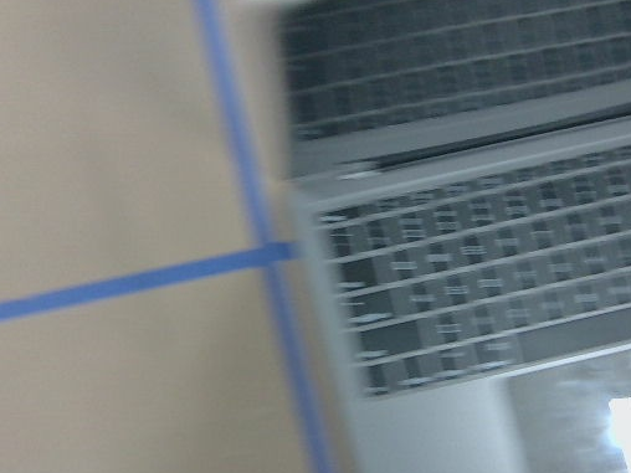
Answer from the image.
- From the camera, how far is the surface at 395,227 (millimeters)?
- 307 mm, roughly.
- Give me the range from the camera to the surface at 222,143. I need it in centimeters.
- 30.9 cm.
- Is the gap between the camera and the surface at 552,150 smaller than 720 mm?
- yes
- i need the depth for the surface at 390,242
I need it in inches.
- That's 12.1 in.
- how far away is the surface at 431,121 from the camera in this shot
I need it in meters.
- It's 0.313 m away.
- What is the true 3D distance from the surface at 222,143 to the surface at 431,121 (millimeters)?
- I'd say 112 mm.
